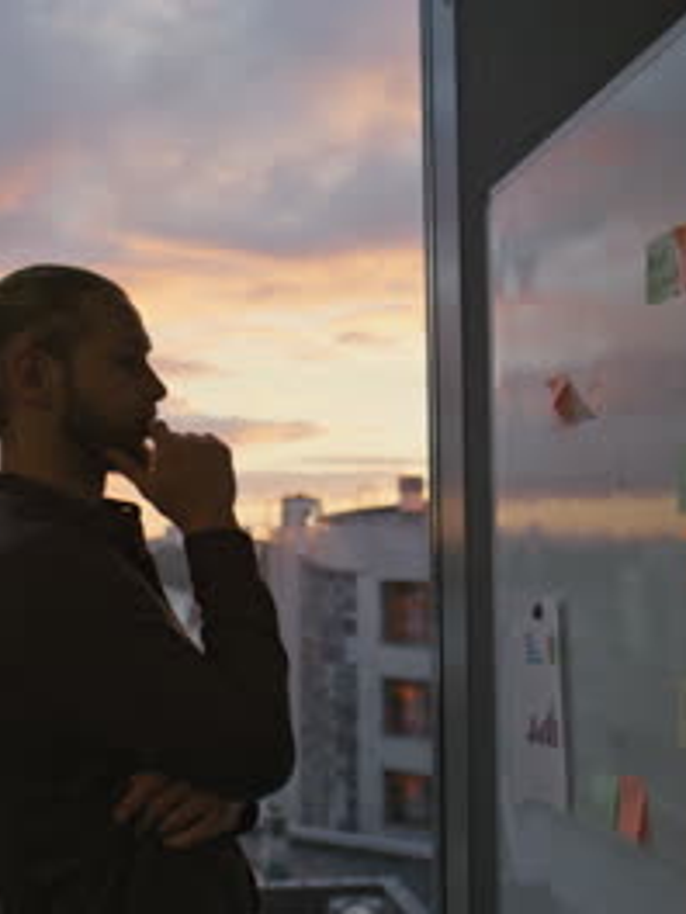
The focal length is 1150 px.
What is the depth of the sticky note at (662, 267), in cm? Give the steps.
Edge pixels: (662, 234), (662, 302)
Physical size ≈ 7.4 cm
Size in the image = 302 - 234 = 68 px
Depth = focal length · physical size / size in the image = 1150 · 7.4 / 68 = 125.1 cm
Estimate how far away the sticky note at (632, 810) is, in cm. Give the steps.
Edge pixels: (635, 775), (633, 843)
Physical size ≈ 7.7 cm
Size in the image = √((635 - 633)² + (843 - 775)²) = 68 px
Depth = focal length · physical size / size in the image = 1150 · 7.7 / 68 = 130.2 cm
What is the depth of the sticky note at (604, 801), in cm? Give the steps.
Edge pixels: (615, 775), (610, 829)
Physical size ≈ 6.5 cm
Size in the image = √((615 - 610)² + (829 - 775)²) = 54 px
Depth = focal length · physical size / size in the image = 1150 · 6.5 / 54 = 138.4 cm
